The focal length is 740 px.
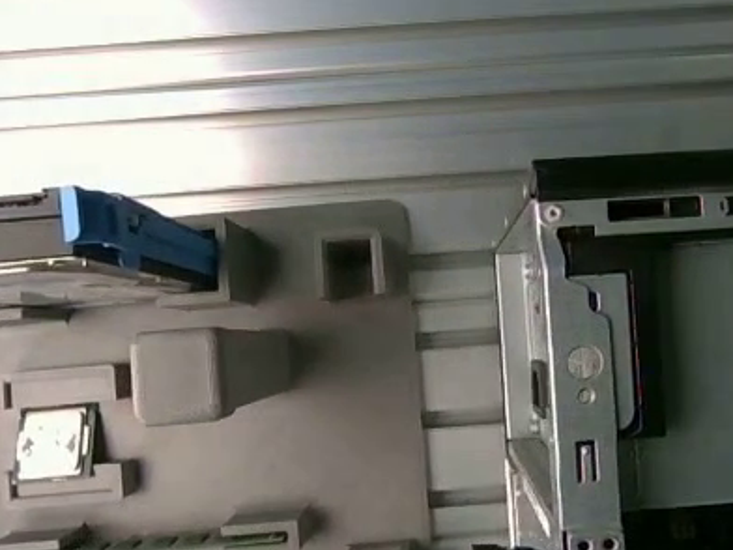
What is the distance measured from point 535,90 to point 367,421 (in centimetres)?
18.8

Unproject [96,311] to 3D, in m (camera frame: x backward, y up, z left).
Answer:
(-0.383, -0.018, 0.132)

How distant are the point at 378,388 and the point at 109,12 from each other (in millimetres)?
238

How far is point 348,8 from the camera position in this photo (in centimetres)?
38.8

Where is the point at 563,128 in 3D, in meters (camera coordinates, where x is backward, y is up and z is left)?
(-0.372, 0.075, -0.101)

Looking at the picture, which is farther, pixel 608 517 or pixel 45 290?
pixel 45 290

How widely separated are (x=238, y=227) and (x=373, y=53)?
115mm

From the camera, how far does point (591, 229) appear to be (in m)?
0.202

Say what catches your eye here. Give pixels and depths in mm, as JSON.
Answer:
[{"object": "grey fixture plate", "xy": [199, 492], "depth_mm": 373}, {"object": "disk", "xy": [133, 236], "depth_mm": 255}]

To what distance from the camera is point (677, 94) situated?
36.7 centimetres

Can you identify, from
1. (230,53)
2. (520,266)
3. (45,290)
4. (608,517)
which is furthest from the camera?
(230,53)

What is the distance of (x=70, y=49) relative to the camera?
40.3 cm

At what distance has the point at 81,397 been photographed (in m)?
0.374

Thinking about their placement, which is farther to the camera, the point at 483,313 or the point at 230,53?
the point at 230,53

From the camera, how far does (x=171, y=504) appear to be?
0.374 m

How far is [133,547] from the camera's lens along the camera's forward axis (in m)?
0.361

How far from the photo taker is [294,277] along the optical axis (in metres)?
0.375

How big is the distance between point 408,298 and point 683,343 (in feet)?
0.587
